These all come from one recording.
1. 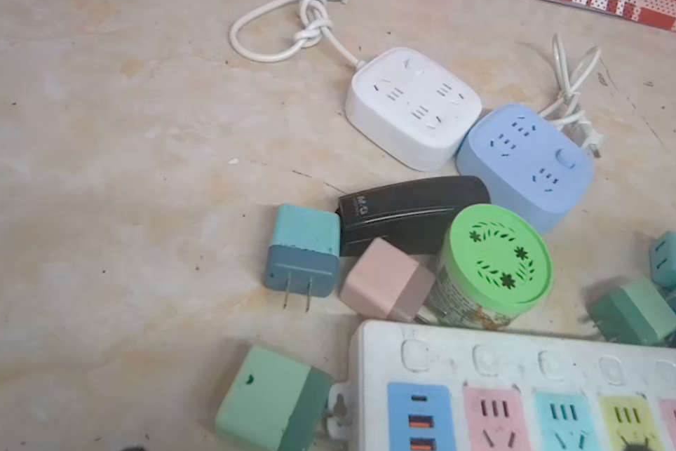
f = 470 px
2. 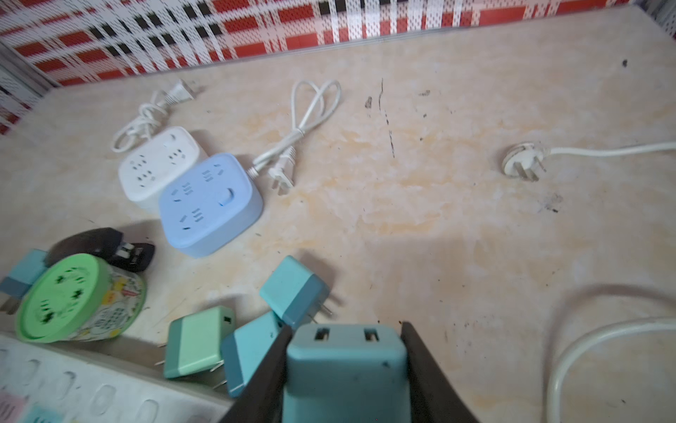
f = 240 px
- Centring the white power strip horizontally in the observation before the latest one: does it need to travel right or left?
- Left.
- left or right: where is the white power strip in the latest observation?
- Left.
